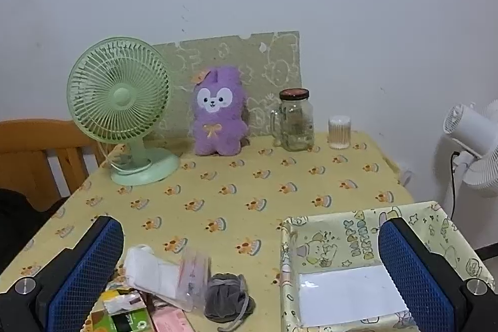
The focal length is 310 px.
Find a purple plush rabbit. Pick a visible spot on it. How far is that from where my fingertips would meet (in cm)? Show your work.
Where the fingertips would meet: pixel (252, 217), depth ≈ 12.9 cm
Purple plush rabbit: pixel (220, 97), depth ≈ 76.1 cm
Ahead = object depth - fingertip depth = 76.1 - 12.9 = 63.2 cm
Right of the fingertips ≈ -7.4 cm
Down from the fingertips ≈ -12.2 cm
Straight-line distance = sqrt(ahead^2 + right^2 + down^2) = sqrt(63.2^2 + (-7.4)^2 + (-12.2)^2) = 64.8 cm
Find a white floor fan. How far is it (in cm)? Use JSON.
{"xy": [496, 138], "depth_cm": 63.6}
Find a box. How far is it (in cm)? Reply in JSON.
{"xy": [320, 245], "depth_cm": 35.0}
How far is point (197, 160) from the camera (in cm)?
75.9
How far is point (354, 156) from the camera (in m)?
0.696
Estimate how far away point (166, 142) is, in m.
0.875
